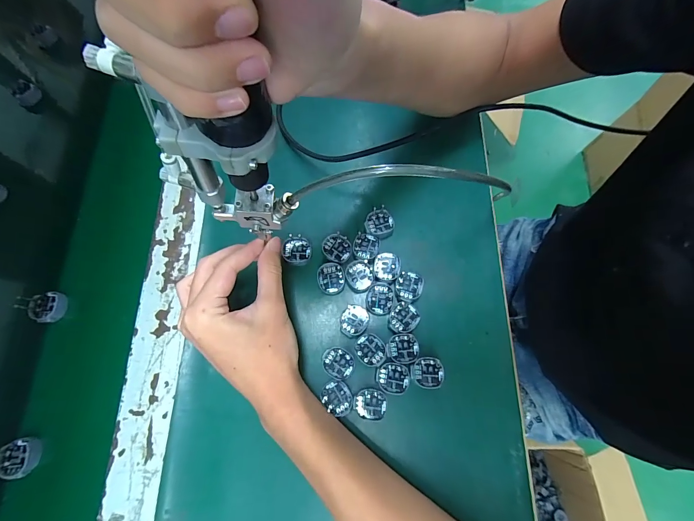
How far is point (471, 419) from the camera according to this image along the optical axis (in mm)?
273

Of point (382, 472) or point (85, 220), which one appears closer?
point (382, 472)

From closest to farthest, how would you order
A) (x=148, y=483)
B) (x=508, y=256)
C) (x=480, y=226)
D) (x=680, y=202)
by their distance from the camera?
(x=680, y=202) < (x=148, y=483) < (x=480, y=226) < (x=508, y=256)

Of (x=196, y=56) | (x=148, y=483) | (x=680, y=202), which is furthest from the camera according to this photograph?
(x=148, y=483)

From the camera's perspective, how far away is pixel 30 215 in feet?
1.697

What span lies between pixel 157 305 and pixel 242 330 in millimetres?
126

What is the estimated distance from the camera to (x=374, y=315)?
0.960 feet

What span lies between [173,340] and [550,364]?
0.411 meters

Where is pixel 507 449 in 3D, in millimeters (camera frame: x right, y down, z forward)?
(132, 155, 266)

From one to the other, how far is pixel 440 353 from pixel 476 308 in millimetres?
55

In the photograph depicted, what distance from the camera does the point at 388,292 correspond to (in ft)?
0.979

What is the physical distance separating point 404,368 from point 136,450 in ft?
0.769

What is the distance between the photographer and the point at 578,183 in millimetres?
1174

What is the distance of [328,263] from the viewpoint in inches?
12.02

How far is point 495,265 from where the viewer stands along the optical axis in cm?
31.7

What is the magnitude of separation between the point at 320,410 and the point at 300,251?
140mm

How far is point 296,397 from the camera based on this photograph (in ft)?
0.774

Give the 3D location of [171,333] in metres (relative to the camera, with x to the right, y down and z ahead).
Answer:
(-0.160, 0.067, 0.297)

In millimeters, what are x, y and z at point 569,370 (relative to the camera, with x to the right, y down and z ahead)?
(234, 116, 342)

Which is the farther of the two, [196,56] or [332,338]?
[332,338]

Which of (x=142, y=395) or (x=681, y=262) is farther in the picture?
(x=142, y=395)

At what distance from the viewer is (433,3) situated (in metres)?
0.414

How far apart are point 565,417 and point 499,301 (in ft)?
0.840
